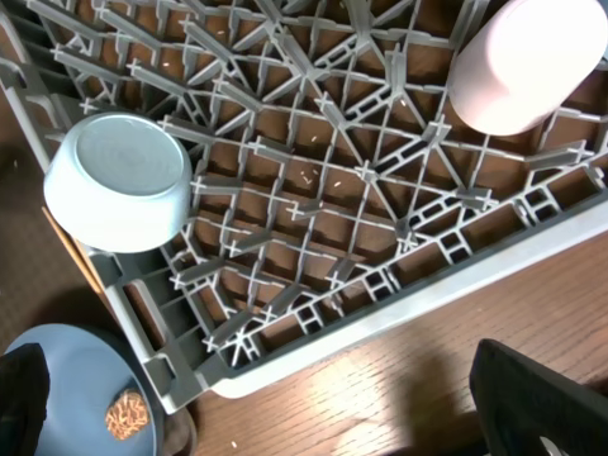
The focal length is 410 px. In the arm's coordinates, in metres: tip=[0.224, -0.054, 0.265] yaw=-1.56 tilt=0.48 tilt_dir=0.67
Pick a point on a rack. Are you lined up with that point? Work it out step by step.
Rack: at (269, 362)
Spot straight below the gripper: (359, 251)
Error right in the picture ≈ -0.073 m
Error up in the picture ≈ -0.099 m
Picture right, in the arm's axes = (cos(yaw), sin(yaw)) = (cos(-1.56), sin(-1.56)) = (0.011, -1.000)
Picture up, in the arm's axes = (-sin(yaw), cos(yaw)) = (1.000, 0.011)
Move = error right · picture right + error up · picture up = -0.073 · (0.011, -1.000) + (-0.099) · (1.000, 0.011) = (-0.100, 0.072) m
Goal = tip + move = (0.224, -0.054) + (-0.100, 0.072) = (0.124, 0.018) m
Distance to move = √((-0.100)² + 0.072²) = 0.123 m
Lined up (within 0.02 m)? 0.123 ≥ 0.02, so no
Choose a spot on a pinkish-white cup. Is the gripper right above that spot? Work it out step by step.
Pinkish-white cup: at (526, 57)
Spot straight below the gripper: (359, 251)
Error right in the picture ≈ 0.094 m
Error up in the picture ≈ 0.120 m
Picture right, in the arm's axes = (cos(yaw), sin(yaw)) = (cos(-1.56), sin(-1.56)) = (0.011, -1.000)
Picture up, in the arm's axes = (-sin(yaw), cos(yaw)) = (1.000, 0.011)
Move = error right · picture right + error up · picture up = 0.094 · (0.011, -1.000) + 0.120 · (1.000, 0.011) = (0.121, -0.093) m
Goal = tip + move = (0.224, -0.054) + (0.121, -0.093) = (0.345, -0.147) m
Distance to move = √(0.121² + (-0.093)²) = 0.153 m
Lined up (within 0.02 m)? 0.153 ≥ 0.02, so no
